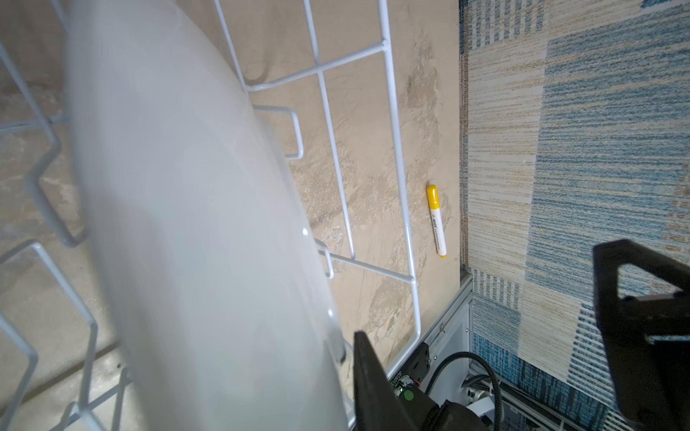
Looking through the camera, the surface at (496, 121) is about 434 millimeters away.
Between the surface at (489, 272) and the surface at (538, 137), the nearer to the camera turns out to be the surface at (538, 137).
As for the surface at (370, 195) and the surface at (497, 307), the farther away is the surface at (497, 307).
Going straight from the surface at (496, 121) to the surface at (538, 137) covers 68 millimeters.
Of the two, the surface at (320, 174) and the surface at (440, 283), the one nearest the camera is the surface at (320, 174).
